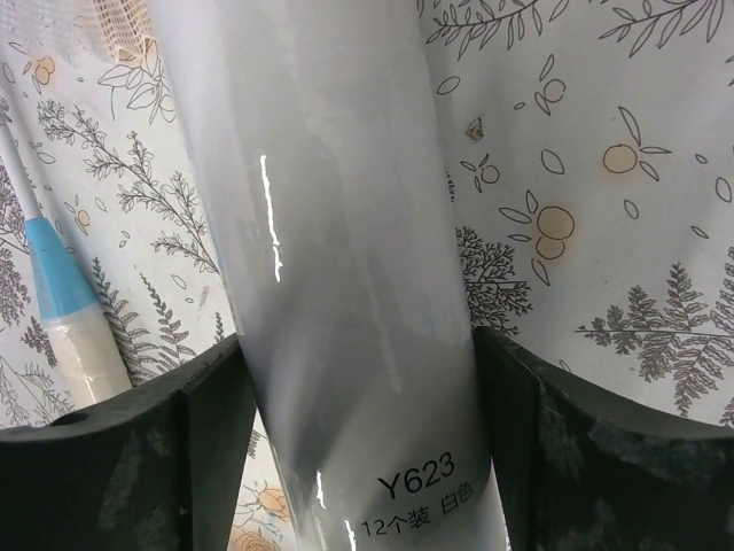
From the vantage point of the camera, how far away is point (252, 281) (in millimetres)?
106

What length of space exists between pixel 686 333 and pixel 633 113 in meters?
0.065

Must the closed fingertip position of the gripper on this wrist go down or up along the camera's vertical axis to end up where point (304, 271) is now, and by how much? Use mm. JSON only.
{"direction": "up", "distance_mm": 21}

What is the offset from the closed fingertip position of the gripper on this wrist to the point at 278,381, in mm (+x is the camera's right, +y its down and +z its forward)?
(-21, 5, -39)

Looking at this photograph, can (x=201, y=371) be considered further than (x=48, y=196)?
No

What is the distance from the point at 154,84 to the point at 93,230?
0.077 meters

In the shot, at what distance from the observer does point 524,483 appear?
101 mm

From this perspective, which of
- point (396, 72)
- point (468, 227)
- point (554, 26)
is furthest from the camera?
point (468, 227)

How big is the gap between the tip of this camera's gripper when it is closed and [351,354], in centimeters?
4.5

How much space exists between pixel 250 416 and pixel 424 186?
8.3cm

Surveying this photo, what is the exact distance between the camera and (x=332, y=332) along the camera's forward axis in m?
0.103

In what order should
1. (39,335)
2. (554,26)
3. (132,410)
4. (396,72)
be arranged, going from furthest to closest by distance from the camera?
(39,335) → (554,26) → (396,72) → (132,410)

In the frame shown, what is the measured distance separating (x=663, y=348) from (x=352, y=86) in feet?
0.384

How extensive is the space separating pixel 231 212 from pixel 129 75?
0.384ft

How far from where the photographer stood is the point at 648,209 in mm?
125

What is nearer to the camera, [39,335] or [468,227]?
[468,227]

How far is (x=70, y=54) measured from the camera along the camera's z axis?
0.184 metres

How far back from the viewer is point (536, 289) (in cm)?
14.3

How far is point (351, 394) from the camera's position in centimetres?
10.6

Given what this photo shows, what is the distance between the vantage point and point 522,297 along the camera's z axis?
0.145 meters

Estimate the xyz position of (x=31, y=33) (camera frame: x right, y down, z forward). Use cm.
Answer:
(-14.4, -10.4, 18.8)

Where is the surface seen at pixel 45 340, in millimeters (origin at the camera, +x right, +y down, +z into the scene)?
(-179, 33, 244)

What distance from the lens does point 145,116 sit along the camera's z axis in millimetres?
179

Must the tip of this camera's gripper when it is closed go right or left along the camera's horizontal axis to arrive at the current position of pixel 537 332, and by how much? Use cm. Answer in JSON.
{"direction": "right", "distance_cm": 5.6}

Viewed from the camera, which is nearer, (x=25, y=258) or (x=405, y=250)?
(x=405, y=250)

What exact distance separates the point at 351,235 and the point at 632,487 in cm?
6.7

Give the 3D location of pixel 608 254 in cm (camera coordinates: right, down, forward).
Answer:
(7.0, -0.8, 13.2)
